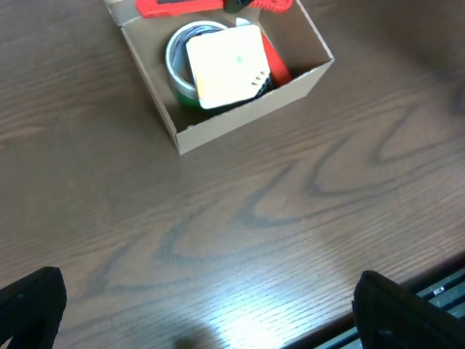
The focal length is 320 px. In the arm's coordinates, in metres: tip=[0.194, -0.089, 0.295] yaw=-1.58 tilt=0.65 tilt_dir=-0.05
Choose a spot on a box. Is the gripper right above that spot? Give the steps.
Box: at (193, 126)
Where the gripper would land: (199, 247)
Offset right in the image ≈ -0.008 m
Offset up in the image ≈ 0.123 m
Image right, in the arm's axes = (cos(yaw), sin(yaw)) = (cos(-1.58), sin(-1.58)) = (-0.009, -1.000)
Image up, in the arm's axes = (-sin(yaw), cos(yaw)) = (1.000, -0.009)
Move = offset right * image right + offset up * image up = -0.008 * (-0.009, -1.000) + 0.123 * (1.000, -0.009) = (0.123, 0.007) m
Goal = tip + move = (0.194, -0.089) + (0.123, 0.007) = (0.317, -0.082) m
Distance to move = sqrt(0.123^2 + 0.007^2) = 0.123 m
Lined up (within 0.02 m)? 0.123 >= 0.02, so no
